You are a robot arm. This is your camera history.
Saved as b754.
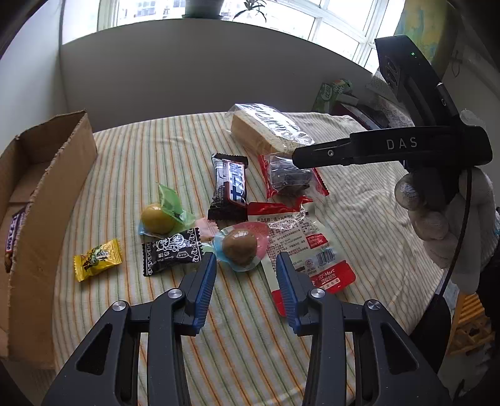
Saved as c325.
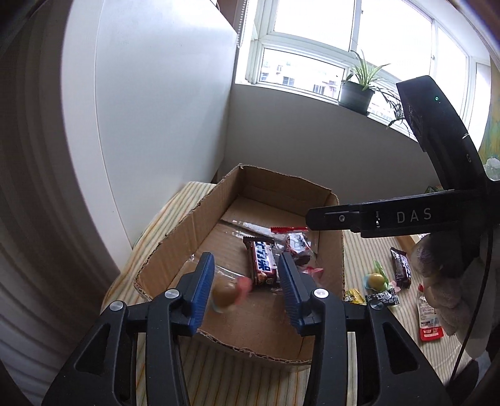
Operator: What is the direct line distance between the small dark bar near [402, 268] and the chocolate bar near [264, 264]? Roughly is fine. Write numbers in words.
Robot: Twenty-four centimetres.
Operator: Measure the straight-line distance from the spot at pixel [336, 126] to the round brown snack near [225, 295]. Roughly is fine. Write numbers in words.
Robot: Seventy-three centimetres.
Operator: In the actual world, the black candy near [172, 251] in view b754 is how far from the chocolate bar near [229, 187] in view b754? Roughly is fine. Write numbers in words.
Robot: Eight centimetres.
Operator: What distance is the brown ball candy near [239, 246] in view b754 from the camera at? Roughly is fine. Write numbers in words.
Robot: Fourteen centimetres.
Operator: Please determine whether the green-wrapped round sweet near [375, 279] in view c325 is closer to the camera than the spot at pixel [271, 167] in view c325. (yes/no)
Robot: Yes.
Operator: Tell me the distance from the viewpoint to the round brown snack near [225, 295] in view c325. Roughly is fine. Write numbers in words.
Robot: Fifteen centimetres.
